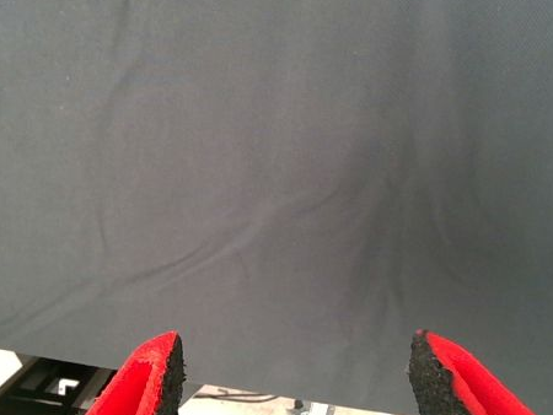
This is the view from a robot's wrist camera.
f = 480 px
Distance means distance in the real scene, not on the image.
How far does point (506,120) sit from point (404,411)? A rough figure will do.
About 19 cm.
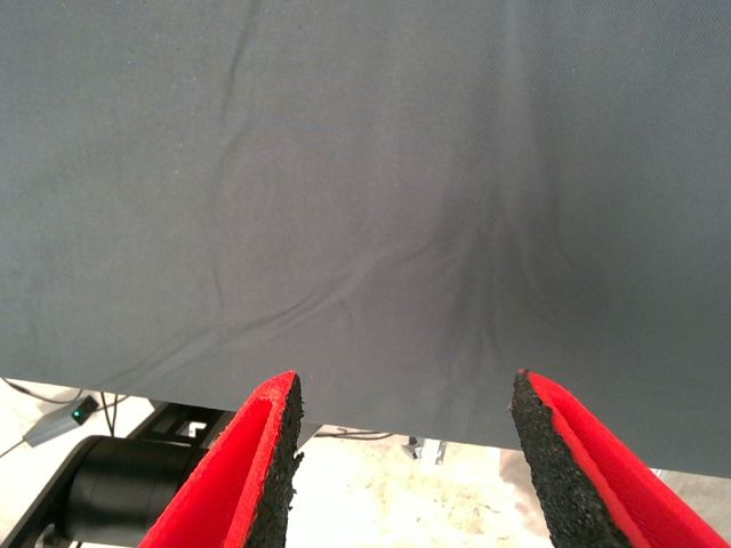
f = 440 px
How far does point (563,103) sit from point (242,354)? A rough figure will do.
About 23 cm.
